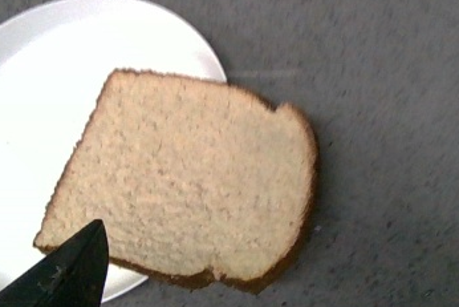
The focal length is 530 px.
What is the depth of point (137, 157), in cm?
27.4
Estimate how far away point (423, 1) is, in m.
0.325
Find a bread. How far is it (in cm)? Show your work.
Position in the image: (196, 173)
Edges: (160, 278), (209, 81)
Apparent size = sqrt((209 - 160)^2 + (278 - 81)^2) = 203 px
True size: about 10.2 cm
Distance from the camera = focal length * true size / apparent size = 530 * 10.2 / 203 = 26.6 cm
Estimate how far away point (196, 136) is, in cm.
27.0
